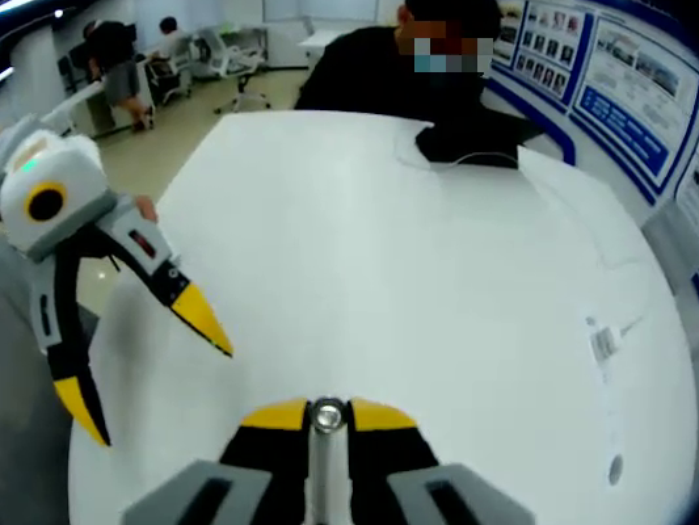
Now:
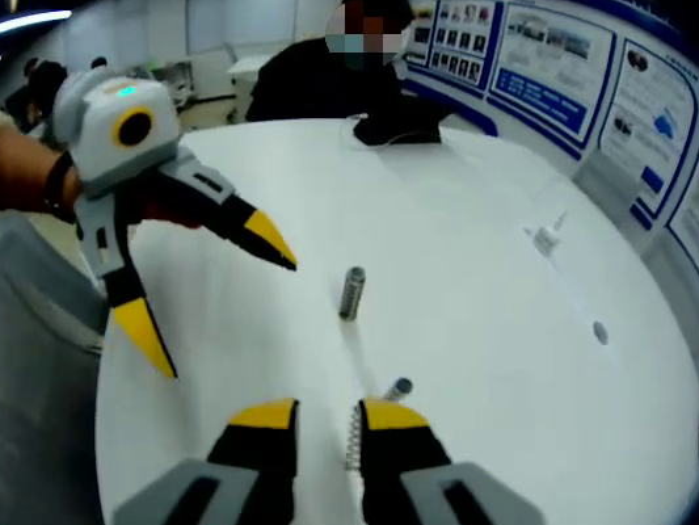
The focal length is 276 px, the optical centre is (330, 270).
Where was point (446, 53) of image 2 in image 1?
[532, 58]
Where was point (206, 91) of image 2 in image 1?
[279, 59]
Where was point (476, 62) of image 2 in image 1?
[562, 74]
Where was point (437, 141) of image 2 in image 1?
[513, 167]
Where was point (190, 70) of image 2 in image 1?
[266, 36]
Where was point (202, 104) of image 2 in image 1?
[274, 72]
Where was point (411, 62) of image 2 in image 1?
[495, 61]
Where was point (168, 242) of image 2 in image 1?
hidden
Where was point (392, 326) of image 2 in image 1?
hidden
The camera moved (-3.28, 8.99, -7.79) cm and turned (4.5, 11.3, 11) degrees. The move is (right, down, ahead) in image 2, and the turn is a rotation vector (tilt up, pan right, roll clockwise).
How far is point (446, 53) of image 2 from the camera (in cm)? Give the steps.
Same point in image 1: (532, 58)
Lens distortion: too large to triangulate
Depth ≈ 219.5 cm
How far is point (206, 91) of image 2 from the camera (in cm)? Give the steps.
Same point in image 1: (279, 59)
Lens distortion: too large to triangulate
Depth ≈ 325.3 cm
